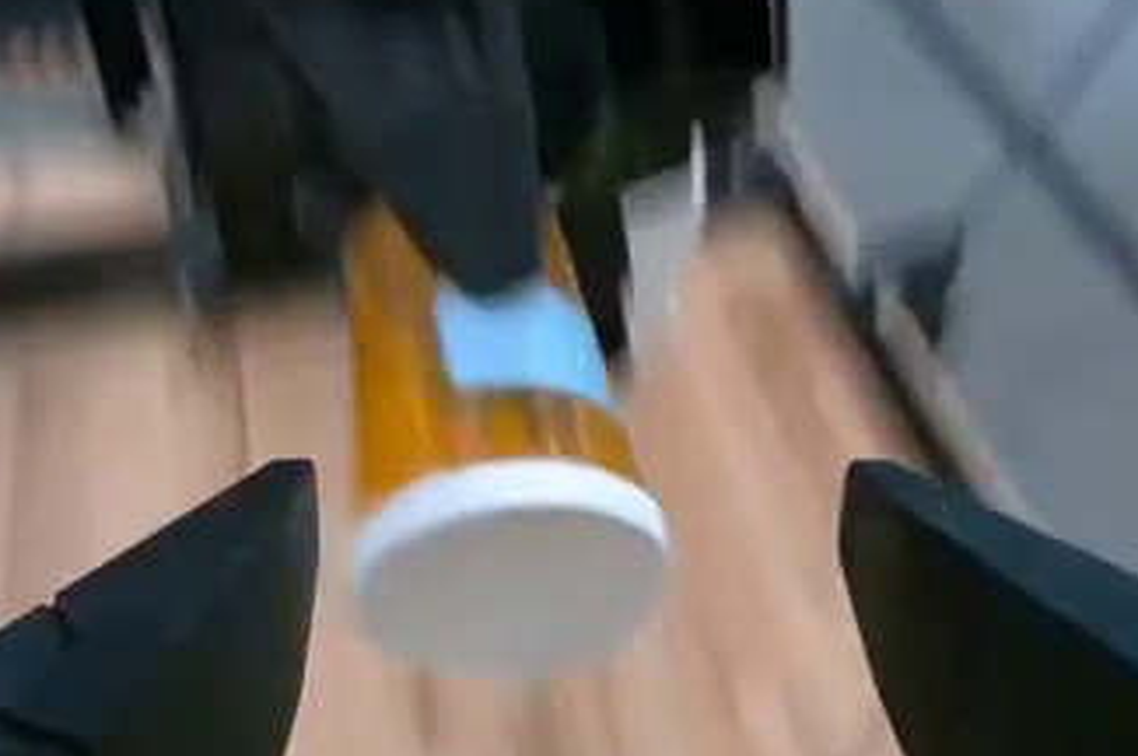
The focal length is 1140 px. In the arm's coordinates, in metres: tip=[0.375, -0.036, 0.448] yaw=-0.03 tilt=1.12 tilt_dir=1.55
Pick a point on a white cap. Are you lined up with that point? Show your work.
White cap: pixel (502, 561)
Going straight down, the gripper lands: below the picture
Offset right in the picture ≈ -0.008 m
Offset up in the picture ≈ 0.018 m
Picture right, in the arm's axes = (cos(yaw), sin(yaw)) = (cos(-0.03), sin(-0.03)) = (1.000, -0.030)
Picture up, in the arm's axes = (-sin(yaw), cos(yaw)) = (0.030, 1.000)
Move = offset right × picture right + offset up × picture up = -0.008 × (1.000, -0.030) + 0.018 × (0.030, 1.000) = (-0.007, 0.018) m
Goal = tip + move = (0.375, -0.036) + (-0.007, 0.018) = (0.368, -0.018) m
Distance to move = √((-0.007)² + 0.018²) = 0.019 m
Lined up (within 0.02 m)? 0.019 < 0.02, so yes
